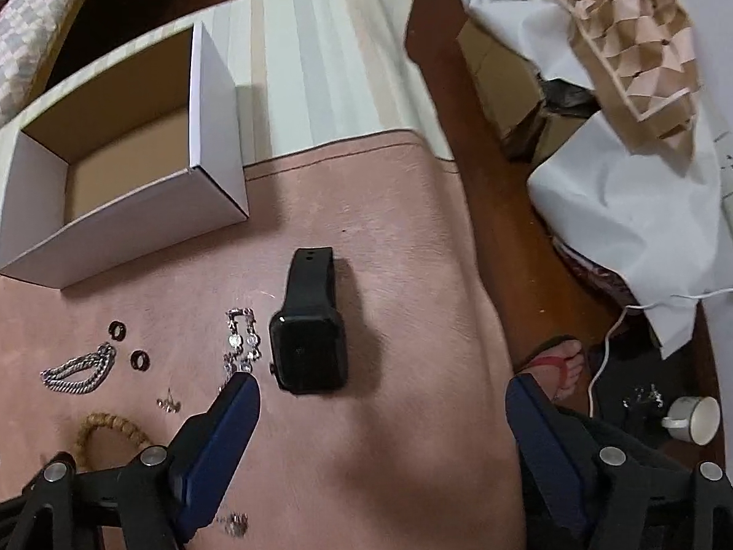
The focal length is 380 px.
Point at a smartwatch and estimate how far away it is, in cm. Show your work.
Location: (308, 333)
Edge pixels: (268, 325), (342, 318)
Span in pixels = √((342 − 268)² + (325 − 318)²) = 74 px
Physical span ≈ 3.2 cm
Depth = focal length × physical span ÷ span in pixels = 380 × 3.2 ÷ 74 = 16.4 cm
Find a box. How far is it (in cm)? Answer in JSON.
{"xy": [120, 204], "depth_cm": 15.6}
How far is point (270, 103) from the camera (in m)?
0.243
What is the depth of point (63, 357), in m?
0.209
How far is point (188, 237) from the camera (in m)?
0.218
